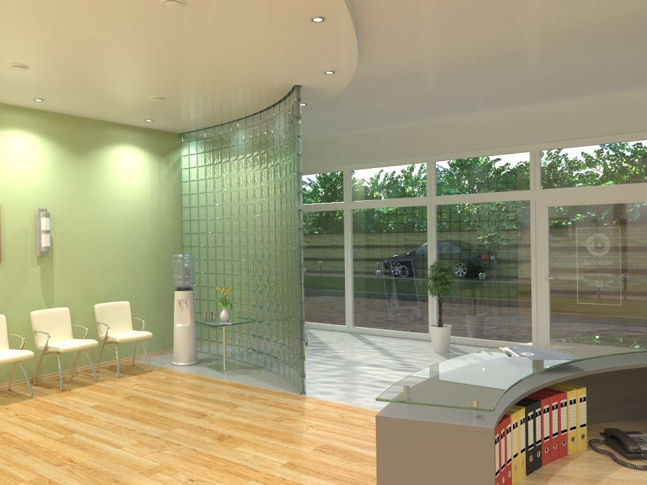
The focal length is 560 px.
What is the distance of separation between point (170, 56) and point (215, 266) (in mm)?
3748

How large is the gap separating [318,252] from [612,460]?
321 inches

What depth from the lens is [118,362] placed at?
702 centimetres

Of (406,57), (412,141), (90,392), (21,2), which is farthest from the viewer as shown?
(412,141)

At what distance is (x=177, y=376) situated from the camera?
276 inches

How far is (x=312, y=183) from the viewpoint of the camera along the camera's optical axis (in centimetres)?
1052

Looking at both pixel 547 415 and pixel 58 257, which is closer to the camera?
pixel 547 415

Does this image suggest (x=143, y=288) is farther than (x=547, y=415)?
Yes

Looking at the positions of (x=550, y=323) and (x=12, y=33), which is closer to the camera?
(x=12, y=33)

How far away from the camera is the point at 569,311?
782cm

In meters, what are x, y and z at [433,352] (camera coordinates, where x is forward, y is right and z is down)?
(8.17, 1.60, 1.61)

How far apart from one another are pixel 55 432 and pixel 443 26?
494cm

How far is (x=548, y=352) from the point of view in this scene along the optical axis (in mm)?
2643

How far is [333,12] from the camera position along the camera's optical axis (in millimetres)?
4107

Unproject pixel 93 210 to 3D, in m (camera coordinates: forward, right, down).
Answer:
(7.52, -3.09, -0.43)

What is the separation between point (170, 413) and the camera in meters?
5.48

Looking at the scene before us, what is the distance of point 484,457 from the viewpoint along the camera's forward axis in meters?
1.81

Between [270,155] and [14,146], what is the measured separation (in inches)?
120

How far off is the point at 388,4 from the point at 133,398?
4.69 m

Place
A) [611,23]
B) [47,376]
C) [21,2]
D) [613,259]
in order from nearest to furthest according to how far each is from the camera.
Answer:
[21,2] < [611,23] < [47,376] < [613,259]

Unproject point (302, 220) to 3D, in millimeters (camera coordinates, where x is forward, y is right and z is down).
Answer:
(6061, -229, -243)

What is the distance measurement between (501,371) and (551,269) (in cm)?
619

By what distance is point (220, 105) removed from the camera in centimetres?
688
